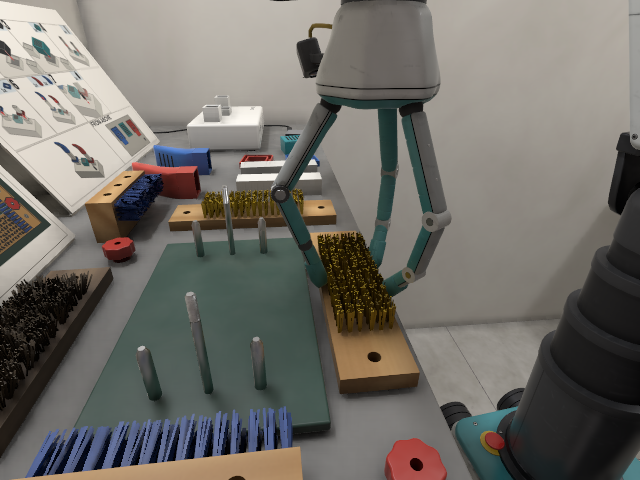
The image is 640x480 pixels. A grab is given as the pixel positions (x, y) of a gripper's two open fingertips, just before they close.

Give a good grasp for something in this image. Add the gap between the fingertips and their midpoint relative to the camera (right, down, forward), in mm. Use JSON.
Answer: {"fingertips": [[93, 262], [146, 249]], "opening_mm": 52, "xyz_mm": [-215, 17, 394]}

